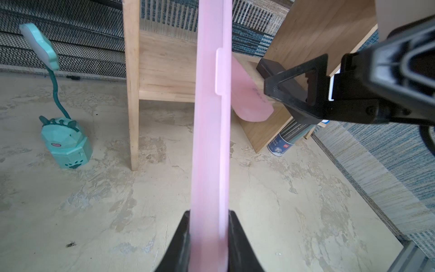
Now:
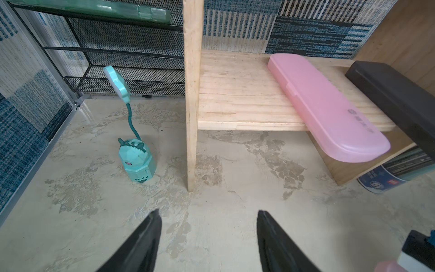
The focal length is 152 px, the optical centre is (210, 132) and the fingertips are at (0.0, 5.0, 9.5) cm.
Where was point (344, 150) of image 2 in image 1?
[247, 113]
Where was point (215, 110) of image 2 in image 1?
[155, 83]
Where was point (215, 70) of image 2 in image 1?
[155, 50]
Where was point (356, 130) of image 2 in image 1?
[256, 101]
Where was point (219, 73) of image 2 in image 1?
[159, 53]
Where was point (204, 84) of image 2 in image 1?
[144, 61]
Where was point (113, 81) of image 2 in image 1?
[37, 41]
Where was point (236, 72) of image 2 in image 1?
[174, 55]
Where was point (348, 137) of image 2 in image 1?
[250, 104]
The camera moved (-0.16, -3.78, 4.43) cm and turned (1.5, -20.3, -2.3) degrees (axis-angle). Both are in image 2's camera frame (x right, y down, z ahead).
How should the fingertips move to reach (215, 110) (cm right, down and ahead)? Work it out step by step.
Same point in image 1: (155, 83)
Lens distortion: small, but non-square pixels can throw off triangulation
Depth by eye ~ 20.3 cm
Right of the camera ~ 0.7 cm
Down from the camera ~ -2.7 cm
Offset = (right, down, depth) - fingertips = (0.7, -2.7, 20.3) - (0.0, 5.0, 9.5) = (0.7, -7.7, 10.8) cm
Would closing now pinch that exact spot? no
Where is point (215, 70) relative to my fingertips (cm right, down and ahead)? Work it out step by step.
Same point in image 1: (155, 50)
Lens distortion: small, but non-square pixels can throw off triangulation
Depth by eye ~ 26.8 cm
Right of the camera ~ 0.9 cm
Down from the camera ~ -10.2 cm
Offset = (right, down, depth) - fingertips = (0.9, -10.2, 26.8) - (0.0, 5.0, 9.5) = (0.9, -15.2, 17.3) cm
Would closing now pinch that exact spot? no
